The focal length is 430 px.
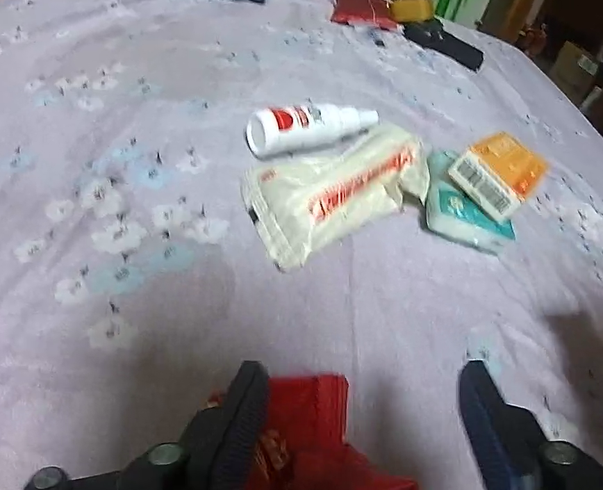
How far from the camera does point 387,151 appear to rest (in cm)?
22.6

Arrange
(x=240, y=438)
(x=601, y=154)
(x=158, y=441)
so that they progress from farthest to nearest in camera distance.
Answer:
(x=601, y=154), (x=158, y=441), (x=240, y=438)

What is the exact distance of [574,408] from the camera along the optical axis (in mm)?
173

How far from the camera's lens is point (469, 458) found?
0.151 meters

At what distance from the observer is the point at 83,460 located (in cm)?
12.7

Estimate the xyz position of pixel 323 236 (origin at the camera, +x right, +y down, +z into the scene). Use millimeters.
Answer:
(11, -4, 211)

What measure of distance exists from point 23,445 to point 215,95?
26.4 centimetres

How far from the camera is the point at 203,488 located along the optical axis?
68mm

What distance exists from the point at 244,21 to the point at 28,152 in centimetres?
30.2

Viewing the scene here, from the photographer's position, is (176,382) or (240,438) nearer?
(240,438)

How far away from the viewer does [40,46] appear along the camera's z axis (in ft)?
1.074

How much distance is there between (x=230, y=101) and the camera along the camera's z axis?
0.305m

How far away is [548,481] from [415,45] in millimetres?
539

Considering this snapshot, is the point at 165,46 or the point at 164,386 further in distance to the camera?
the point at 165,46

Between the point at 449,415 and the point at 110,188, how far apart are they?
20.8 cm

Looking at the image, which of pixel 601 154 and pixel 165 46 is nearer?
pixel 165 46

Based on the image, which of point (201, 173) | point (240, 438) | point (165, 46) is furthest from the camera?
point (165, 46)

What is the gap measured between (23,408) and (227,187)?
15.8 cm

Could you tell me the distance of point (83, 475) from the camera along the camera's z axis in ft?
0.403

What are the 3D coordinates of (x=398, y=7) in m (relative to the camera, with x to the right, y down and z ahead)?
(0.130, -0.350, 0.546)

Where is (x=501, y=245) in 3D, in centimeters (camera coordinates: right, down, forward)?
(12.0, 0.0, 23.8)

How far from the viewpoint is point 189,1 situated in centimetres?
46.0

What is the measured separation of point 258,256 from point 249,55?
9.56 inches
